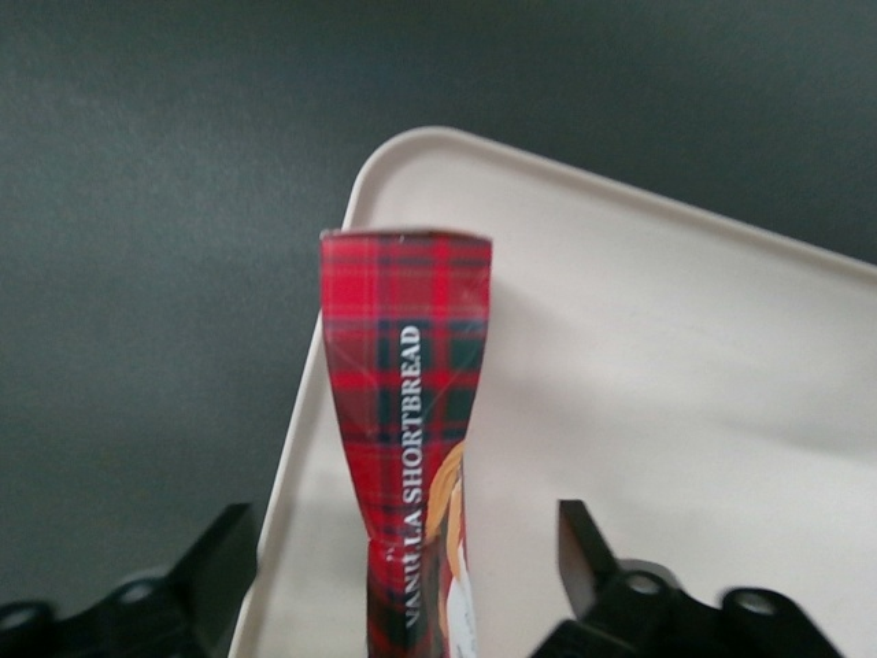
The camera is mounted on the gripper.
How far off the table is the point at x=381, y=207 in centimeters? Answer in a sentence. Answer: It's 0.0 centimetres up.
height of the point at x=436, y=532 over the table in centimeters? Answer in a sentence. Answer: Its height is 9.6 centimetres.
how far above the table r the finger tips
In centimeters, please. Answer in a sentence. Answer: The drop is 6.8 centimetres.
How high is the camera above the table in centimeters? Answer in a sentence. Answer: The camera is at 22.7 centimetres.
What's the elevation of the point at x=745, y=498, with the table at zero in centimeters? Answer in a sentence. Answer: It's 0.0 centimetres up.
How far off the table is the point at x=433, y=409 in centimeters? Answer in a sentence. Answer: It's 10.4 centimetres up.
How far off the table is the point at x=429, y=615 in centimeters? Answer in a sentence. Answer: It's 9.5 centimetres up.
